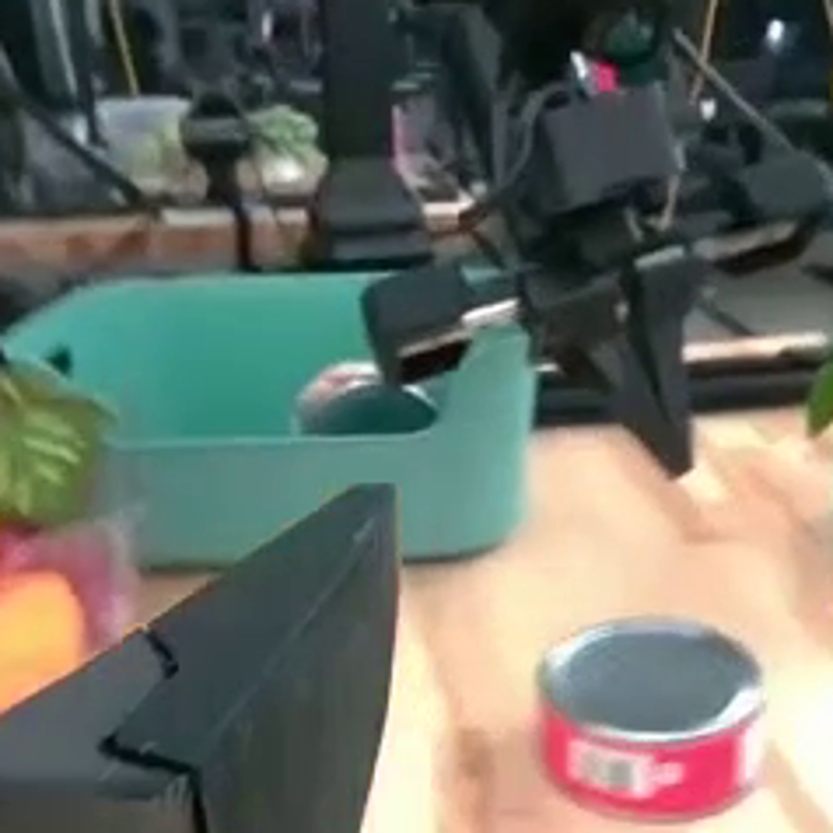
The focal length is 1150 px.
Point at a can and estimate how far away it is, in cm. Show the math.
Position in the image: (614, 747)
Opposite edges: (537, 719), (764, 719)
Span in the image = 764 - 537 = 227 px
Actual span: about 8.1 cm
Depth = focal length * actual span / span in the image = 1150 * 8.1 / 227 = 41.0 cm
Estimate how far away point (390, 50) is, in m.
0.715
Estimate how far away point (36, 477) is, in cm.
42.8
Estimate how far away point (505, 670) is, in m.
0.489
